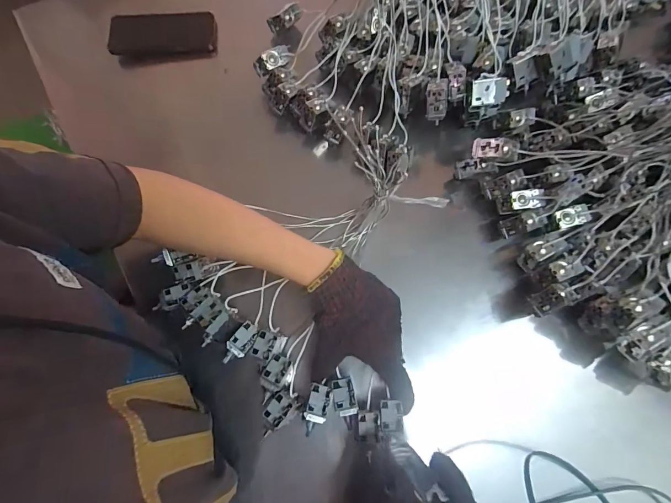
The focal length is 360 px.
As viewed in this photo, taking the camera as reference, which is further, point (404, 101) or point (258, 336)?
point (404, 101)

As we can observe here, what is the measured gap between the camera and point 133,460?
0.247 meters

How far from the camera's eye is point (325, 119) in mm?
524

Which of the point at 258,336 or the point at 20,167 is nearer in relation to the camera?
the point at 20,167

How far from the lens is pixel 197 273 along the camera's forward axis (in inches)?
16.81

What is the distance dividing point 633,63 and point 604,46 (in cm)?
5.2

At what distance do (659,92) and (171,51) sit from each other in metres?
0.747

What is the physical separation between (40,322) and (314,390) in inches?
9.99

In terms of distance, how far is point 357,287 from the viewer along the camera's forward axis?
0.381 meters

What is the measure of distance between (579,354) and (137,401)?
1.620 feet

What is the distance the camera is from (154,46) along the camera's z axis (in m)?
0.596

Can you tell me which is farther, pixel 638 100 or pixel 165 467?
pixel 638 100

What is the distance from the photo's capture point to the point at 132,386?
287 mm

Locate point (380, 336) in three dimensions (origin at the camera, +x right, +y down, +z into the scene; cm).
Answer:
(4.8, 9.1, 38.1)

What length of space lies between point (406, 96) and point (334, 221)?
19.1cm

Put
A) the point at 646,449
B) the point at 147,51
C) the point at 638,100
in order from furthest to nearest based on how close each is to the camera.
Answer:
1. the point at 147,51
2. the point at 638,100
3. the point at 646,449

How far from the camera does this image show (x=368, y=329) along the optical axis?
1.239 feet

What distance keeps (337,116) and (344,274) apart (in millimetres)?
250

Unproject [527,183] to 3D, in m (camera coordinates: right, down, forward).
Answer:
(0.258, -0.092, 0.480)

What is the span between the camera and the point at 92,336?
24.5cm

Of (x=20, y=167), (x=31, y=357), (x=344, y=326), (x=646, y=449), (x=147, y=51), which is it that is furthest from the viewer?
(x=147, y=51)

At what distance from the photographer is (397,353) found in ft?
1.283

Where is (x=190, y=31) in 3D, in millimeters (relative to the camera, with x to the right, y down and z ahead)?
(-247, -374, 607)
